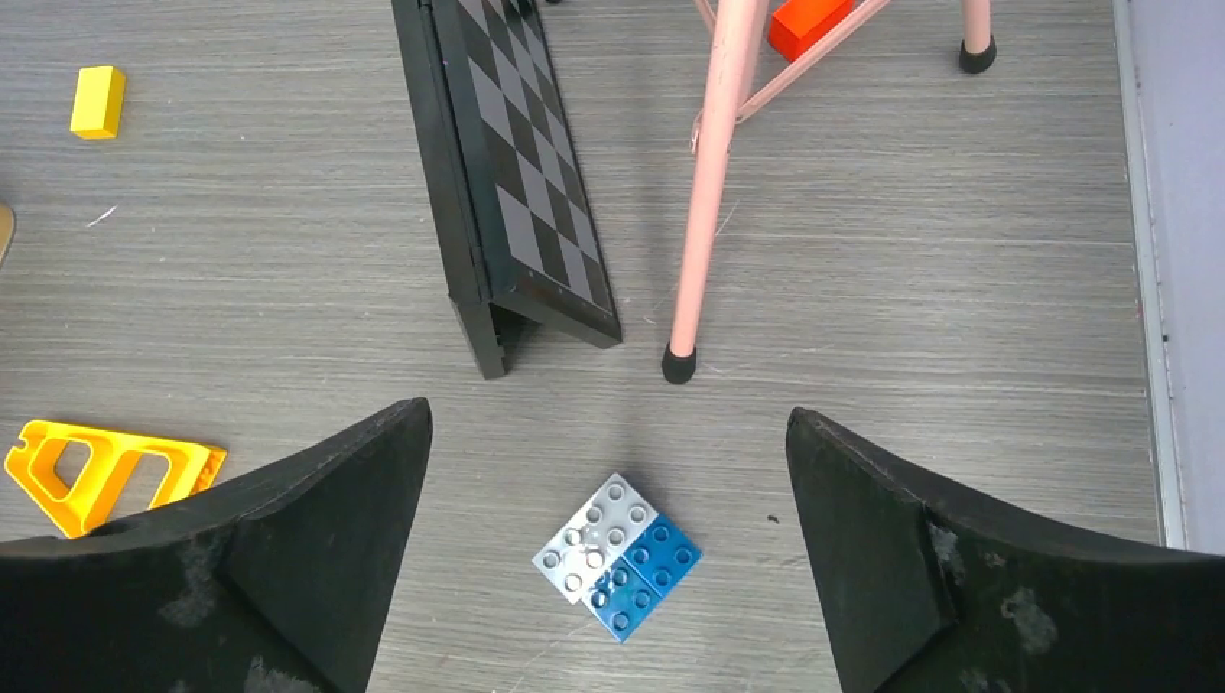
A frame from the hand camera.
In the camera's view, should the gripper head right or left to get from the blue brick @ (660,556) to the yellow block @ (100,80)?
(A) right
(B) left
B
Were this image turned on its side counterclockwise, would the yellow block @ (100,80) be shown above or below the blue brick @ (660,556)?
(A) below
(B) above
A
